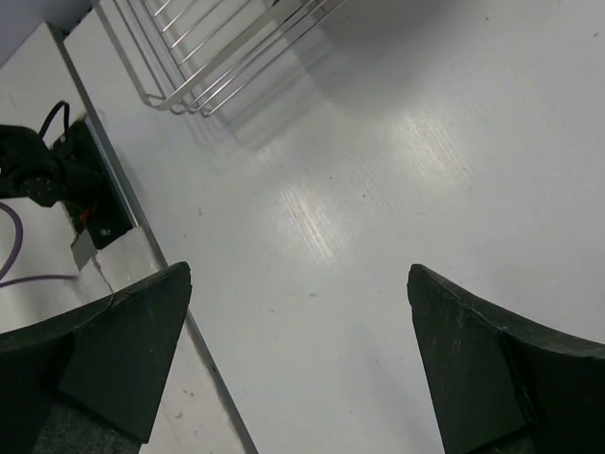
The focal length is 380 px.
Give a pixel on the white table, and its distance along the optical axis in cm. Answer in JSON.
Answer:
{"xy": [381, 169], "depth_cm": 42.3}

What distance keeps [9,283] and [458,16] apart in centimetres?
77.7

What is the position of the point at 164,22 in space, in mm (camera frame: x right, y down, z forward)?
(-199, -295, 544)

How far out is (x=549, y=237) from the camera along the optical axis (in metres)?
0.36

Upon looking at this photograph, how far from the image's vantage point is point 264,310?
1.551 ft

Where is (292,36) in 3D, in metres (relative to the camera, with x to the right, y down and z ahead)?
(-0.013, -0.238, 0.469)

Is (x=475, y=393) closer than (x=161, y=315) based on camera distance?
Yes

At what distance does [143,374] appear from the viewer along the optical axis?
110mm

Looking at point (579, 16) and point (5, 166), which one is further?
point (5, 166)

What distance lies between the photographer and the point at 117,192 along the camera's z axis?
1.826 ft

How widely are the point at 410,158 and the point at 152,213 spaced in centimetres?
36.2

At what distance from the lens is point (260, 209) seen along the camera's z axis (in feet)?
1.57

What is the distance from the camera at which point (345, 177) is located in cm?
43.9

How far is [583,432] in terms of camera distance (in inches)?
2.20

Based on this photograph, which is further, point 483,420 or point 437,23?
point 437,23

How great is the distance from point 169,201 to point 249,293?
0.18 meters

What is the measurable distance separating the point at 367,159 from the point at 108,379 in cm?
37.6

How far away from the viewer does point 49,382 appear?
7.2 cm
